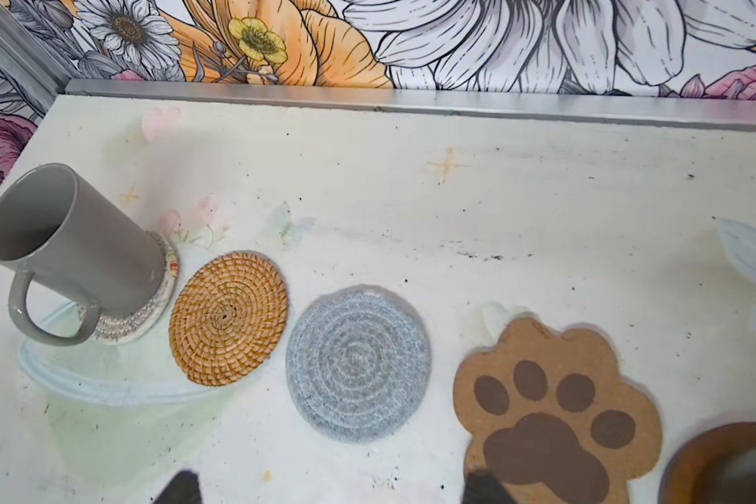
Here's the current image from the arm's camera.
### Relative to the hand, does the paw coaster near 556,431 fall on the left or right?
right

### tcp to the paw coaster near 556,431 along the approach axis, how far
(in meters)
around 0.143m

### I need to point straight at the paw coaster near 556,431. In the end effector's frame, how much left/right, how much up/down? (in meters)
right 0.142m, down 0.147m

